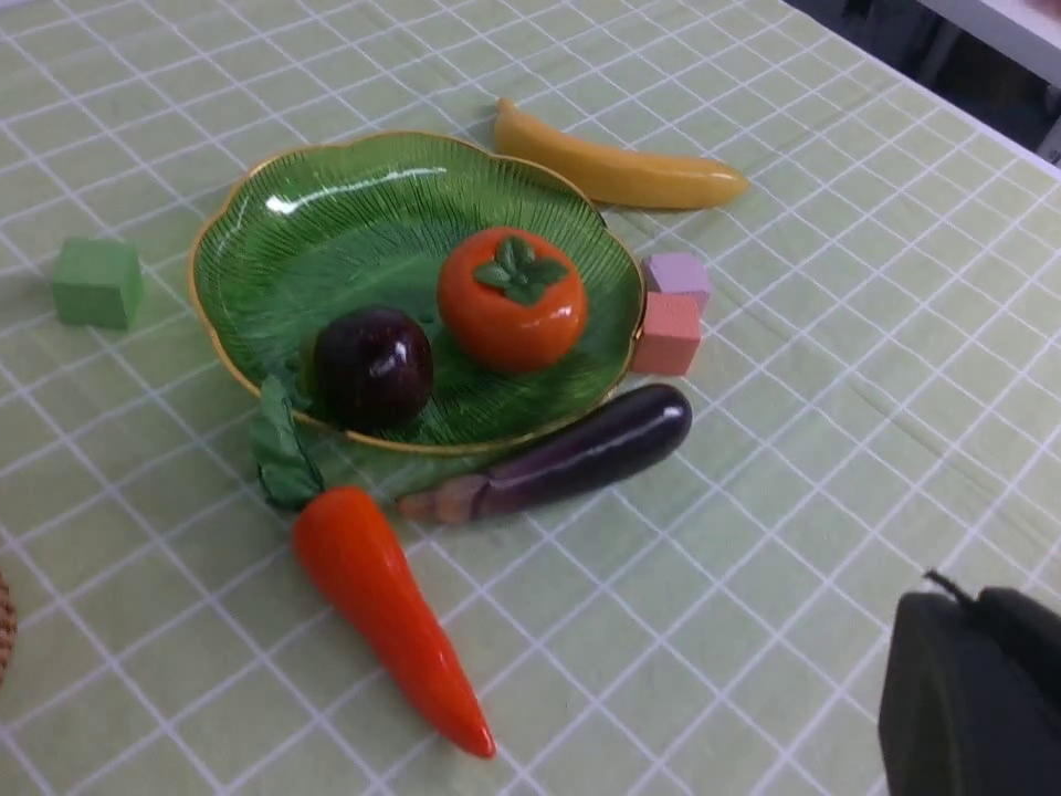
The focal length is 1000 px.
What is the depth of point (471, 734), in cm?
41.7
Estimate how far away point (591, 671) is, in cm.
46.5
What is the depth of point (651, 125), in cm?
72.9
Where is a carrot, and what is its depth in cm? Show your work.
Pixel: (347, 548)
Edges: (330, 602), (403, 552)
Size in pixels = √((403 − 330)² + (602 − 552)²) = 88 px
Physical size ≈ 3.8 cm
Distance = focal length × physical size ÷ size in pixels = 1000 × 3.8 ÷ 88 = 43.2 cm
